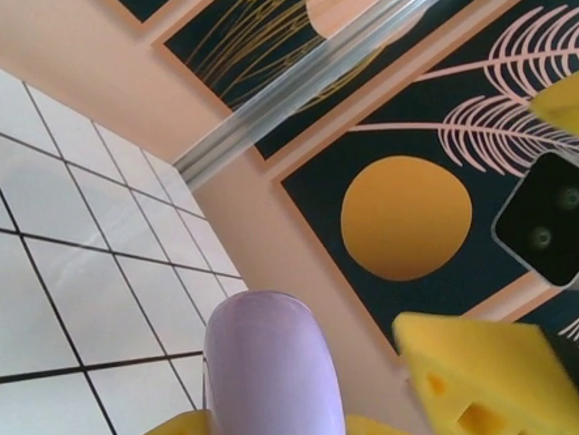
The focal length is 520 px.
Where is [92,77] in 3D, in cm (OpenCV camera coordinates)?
(-21.8, -15.4, 57.4)

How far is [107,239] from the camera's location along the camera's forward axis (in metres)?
0.430

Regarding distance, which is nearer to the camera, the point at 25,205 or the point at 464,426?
the point at 464,426

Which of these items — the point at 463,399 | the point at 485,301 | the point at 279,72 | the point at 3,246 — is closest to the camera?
the point at 463,399

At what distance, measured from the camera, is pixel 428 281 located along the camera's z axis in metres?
0.707

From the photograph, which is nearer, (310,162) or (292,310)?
(292,310)

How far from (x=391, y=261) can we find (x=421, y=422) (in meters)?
0.219

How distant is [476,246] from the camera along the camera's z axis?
0.698 meters

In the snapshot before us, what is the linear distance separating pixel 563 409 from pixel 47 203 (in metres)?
0.361

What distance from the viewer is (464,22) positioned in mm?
759

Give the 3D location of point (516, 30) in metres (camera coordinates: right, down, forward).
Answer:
(0.312, -0.256, 0.736)

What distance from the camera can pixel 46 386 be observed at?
26.2 cm

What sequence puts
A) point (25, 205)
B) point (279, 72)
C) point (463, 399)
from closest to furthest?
point (463, 399) → point (25, 205) → point (279, 72)

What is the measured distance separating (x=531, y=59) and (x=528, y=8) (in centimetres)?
7.4

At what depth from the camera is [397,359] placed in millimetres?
697

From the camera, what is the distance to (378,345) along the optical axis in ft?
2.319

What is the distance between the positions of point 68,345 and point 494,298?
0.553 meters

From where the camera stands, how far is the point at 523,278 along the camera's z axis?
26.54 inches

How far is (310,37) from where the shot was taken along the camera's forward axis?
2.457 feet

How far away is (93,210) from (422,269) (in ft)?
1.477

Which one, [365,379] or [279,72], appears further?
[279,72]

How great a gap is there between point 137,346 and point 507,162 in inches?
21.82

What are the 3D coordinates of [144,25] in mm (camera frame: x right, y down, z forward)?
(-156, -205, 561)
